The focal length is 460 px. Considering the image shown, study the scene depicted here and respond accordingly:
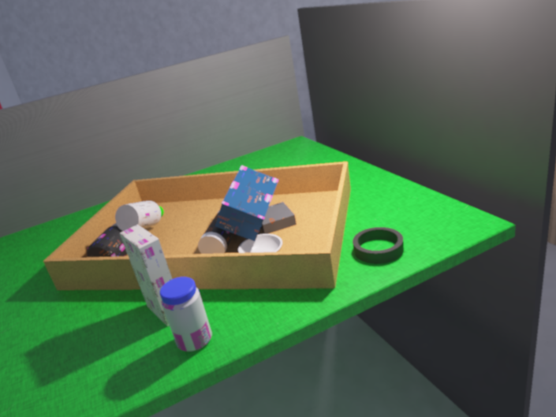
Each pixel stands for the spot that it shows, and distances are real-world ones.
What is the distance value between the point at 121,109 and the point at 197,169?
0.298m

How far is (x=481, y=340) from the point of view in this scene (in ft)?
3.982

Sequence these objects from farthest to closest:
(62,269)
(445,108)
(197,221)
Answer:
(197,221)
(445,108)
(62,269)

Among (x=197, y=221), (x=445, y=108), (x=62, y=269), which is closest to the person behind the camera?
(x=62, y=269)

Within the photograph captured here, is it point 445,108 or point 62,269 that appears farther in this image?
point 445,108

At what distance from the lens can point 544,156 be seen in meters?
0.864

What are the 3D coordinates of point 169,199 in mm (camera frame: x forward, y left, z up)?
(1276, 306, 26)

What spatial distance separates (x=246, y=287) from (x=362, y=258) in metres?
0.226

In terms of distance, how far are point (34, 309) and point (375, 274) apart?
685 mm

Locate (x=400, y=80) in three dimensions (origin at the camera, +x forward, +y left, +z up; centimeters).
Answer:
(114.6, -30.2, 31.6)

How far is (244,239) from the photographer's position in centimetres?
102.1

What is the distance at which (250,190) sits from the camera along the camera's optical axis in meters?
0.987

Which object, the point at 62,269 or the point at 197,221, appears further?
the point at 197,221

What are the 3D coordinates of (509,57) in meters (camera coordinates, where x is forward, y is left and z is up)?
(0.858, -0.424, 0.278)

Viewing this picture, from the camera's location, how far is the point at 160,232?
1125 mm

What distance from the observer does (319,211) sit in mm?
1075

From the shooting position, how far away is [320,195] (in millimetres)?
1149

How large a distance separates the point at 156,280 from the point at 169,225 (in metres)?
0.401

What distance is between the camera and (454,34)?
950mm

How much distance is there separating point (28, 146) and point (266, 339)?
0.916 metres

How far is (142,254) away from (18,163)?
0.732m

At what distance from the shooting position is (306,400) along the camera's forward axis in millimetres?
1543
